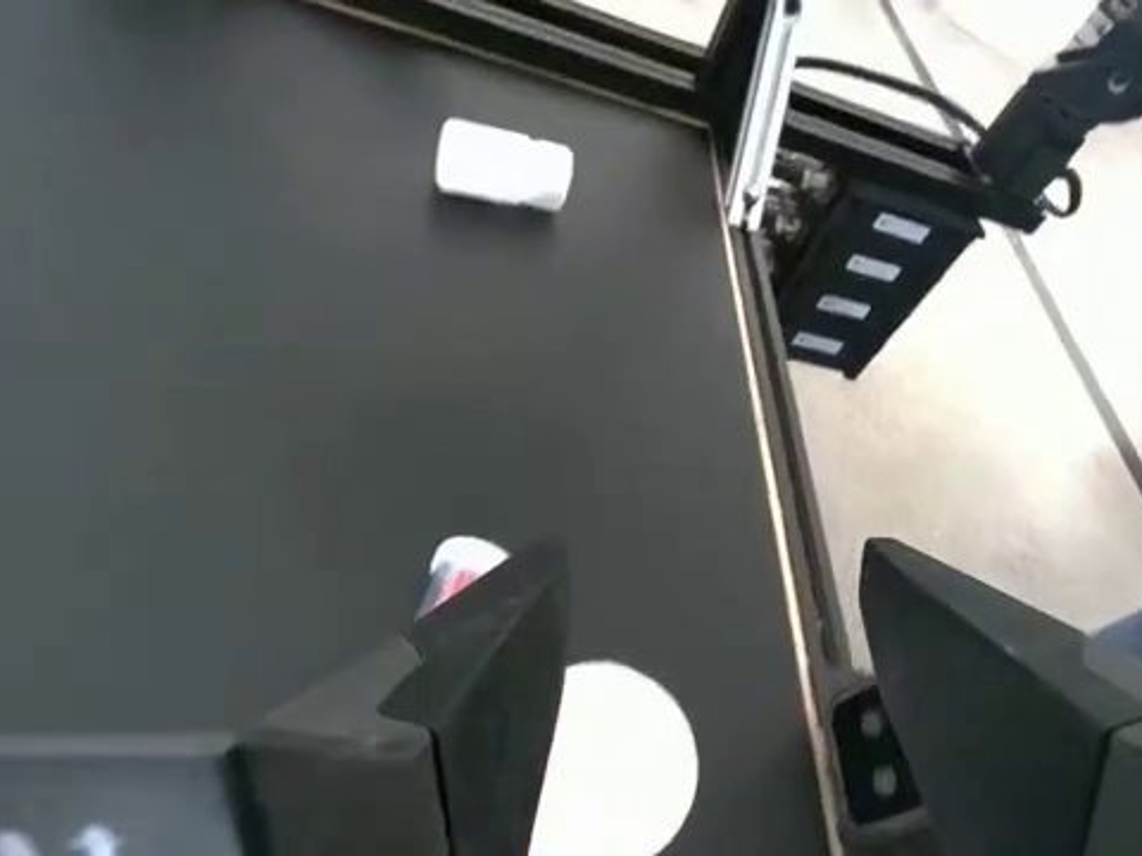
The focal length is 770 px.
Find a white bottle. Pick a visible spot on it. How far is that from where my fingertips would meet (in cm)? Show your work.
Where the fingertips would meet: pixel (720, 569), depth ≈ 11.0 cm
White bottle: pixel (503, 167), depth ≈ 37.6 cm
Ahead = object depth − fingertip depth = 37.6 − 11.0 = 26.6 cm
Right of the fingertips ≈ -8.2 cm
Down from the fingertips ≈ -15.0 cm
Total distance = √(ahead² + right² + down²) = √(26.6² + (-8.2)² + (-15.0)²) = 31.6 cm
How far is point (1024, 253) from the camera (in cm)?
248.6
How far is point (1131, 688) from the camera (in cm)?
6.4
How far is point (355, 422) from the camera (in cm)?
28.2
